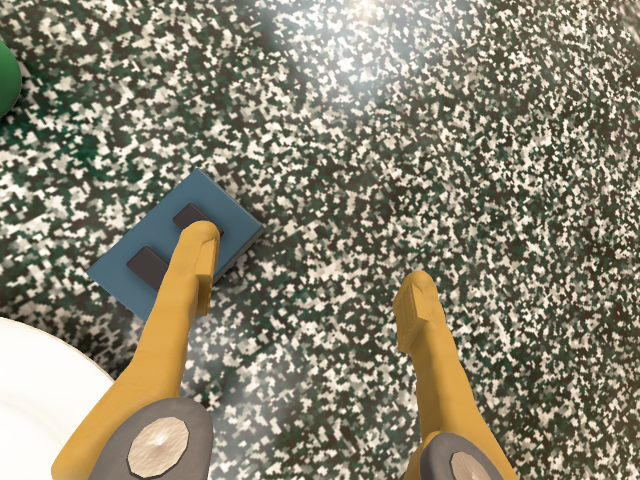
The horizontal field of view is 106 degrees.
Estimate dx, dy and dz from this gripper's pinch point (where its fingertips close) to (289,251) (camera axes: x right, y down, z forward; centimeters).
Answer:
(-2.0, -0.7, 4.9)

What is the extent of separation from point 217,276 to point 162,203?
56 millimetres

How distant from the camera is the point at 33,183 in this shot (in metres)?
0.16

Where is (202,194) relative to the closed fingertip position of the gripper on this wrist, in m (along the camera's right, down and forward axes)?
(-0.070, -0.044, 0.017)

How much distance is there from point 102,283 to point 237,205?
8.9cm

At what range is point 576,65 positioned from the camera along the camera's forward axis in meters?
0.24

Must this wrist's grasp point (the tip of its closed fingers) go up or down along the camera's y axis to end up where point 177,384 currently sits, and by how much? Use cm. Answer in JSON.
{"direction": "down", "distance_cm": 1.9}

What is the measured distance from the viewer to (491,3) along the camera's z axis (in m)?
0.23

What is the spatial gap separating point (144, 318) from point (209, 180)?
0.300 feet

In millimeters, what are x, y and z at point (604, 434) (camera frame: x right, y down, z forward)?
(255, 174, 215)

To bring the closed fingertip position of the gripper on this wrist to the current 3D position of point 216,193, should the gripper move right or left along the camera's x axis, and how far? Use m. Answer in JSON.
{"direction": "left", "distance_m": 0.062}

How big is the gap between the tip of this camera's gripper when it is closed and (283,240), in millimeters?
56

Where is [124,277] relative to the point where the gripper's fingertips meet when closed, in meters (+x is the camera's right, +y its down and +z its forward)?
(-0.112, 0.006, 0.007)

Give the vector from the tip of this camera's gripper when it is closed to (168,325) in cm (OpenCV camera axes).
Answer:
(-3.9, 0.8, -6.7)

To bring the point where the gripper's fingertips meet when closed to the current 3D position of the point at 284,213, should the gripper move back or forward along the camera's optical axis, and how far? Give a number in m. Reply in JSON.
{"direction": "forward", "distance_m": 0.050}

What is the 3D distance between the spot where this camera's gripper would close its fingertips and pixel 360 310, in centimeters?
7.6

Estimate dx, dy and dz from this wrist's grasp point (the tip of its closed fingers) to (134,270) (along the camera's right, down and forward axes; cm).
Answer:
(-10.4, 0.2, 0.5)

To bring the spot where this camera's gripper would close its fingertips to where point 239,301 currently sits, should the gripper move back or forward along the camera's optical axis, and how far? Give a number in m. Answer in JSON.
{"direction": "forward", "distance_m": 0.041}

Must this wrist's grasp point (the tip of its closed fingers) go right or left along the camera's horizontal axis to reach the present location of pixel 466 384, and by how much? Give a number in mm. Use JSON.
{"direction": "right", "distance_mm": 51}

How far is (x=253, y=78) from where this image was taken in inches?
7.37
